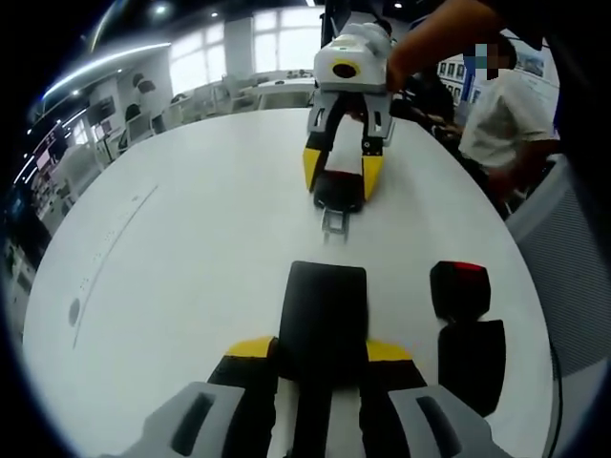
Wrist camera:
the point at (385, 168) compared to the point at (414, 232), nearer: the point at (414, 232)
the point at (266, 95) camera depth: 138.2 centimeters
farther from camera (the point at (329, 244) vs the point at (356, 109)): the point at (356, 109)
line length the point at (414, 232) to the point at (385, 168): 13.2 centimeters
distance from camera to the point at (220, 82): 210.2 centimeters
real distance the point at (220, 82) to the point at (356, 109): 334.4 centimeters
